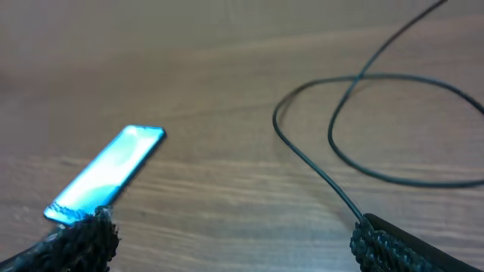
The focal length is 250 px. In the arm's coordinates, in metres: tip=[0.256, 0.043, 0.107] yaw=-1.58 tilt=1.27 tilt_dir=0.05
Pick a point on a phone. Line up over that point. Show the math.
Phone: pixel (96, 186)
Spot straight below the gripper: below the picture
Offset right in the picture ~ -0.200 m
Offset up in the picture ~ 0.128 m
Picture right, in the arm's axes = (cos(yaw), sin(yaw)) = (cos(-1.58), sin(-1.58)) = (-0.009, -1.000)
Picture up, in the arm's axes = (-sin(yaw), cos(yaw)) = (1.000, -0.009)
Move = offset right * picture right + offset up * picture up = -0.200 * (-0.009, -1.000) + 0.128 * (1.000, -0.009) = (0.130, 0.199) m
Goal = tip + move = (0.256, 0.043) + (0.130, 0.199) = (0.386, 0.242) m
Length of the move = sqrt(0.130**2 + 0.199**2) = 0.238 m
Lined up to begin with (within 0.02 m)? 0.238 >= 0.02, so no
